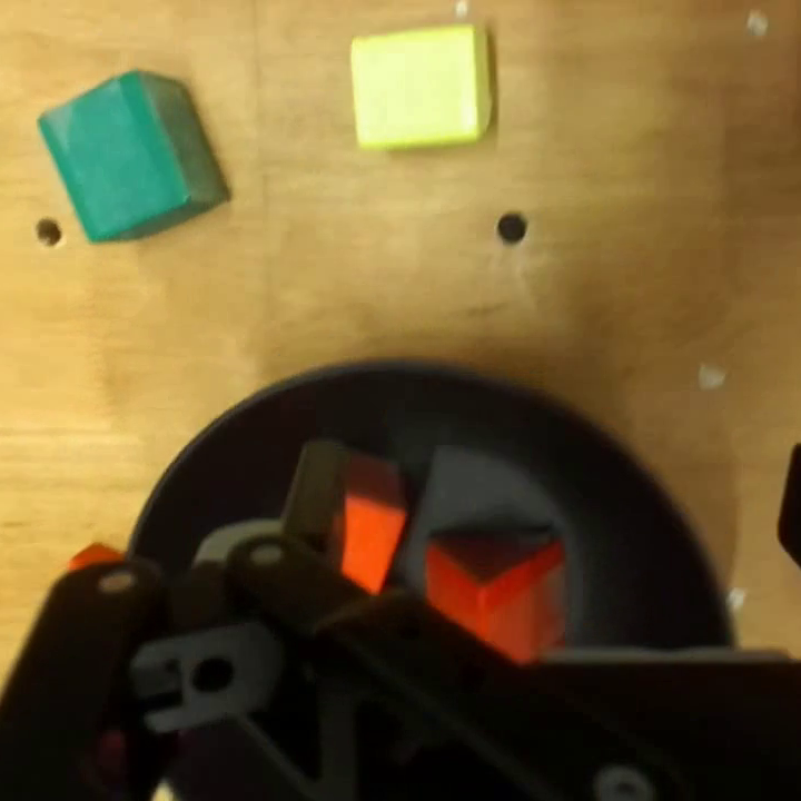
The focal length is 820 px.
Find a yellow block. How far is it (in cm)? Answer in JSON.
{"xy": [419, 68], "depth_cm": 21.8}
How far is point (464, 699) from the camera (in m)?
0.080
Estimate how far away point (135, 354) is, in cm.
28.6
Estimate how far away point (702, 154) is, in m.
0.238
